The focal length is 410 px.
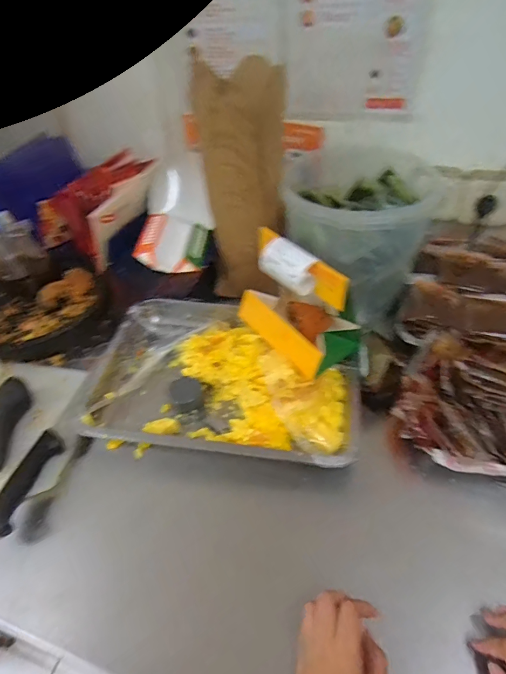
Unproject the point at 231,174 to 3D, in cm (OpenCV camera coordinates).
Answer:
(-3.2, -24.7, 62.3)

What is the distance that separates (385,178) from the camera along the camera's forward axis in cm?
71.9

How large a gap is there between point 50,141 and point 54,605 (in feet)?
2.813

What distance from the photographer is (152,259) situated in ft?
2.184

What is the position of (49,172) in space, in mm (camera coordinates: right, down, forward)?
(-446, -360, 899)

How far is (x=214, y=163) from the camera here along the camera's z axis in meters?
0.630

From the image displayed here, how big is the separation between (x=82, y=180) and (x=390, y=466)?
0.706 meters

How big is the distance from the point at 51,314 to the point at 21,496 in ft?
1.140

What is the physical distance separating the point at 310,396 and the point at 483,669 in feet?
1.086

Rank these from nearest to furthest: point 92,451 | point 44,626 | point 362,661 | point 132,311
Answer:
point 362,661, point 44,626, point 92,451, point 132,311

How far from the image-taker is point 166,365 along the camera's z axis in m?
0.693

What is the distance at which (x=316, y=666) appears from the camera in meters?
0.361

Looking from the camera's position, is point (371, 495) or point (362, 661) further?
point (371, 495)

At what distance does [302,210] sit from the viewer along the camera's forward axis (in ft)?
2.073

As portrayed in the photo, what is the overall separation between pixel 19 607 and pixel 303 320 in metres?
0.496

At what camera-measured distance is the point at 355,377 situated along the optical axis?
60.1 centimetres

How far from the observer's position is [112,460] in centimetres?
58.4

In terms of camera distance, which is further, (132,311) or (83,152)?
(83,152)

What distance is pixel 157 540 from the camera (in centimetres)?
54.9

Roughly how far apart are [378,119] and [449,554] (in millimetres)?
701

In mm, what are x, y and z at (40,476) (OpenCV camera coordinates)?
(-284, 186, 547)

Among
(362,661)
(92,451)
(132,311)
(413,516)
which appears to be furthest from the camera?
(132,311)

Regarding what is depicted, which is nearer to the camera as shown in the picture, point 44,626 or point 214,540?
point 44,626
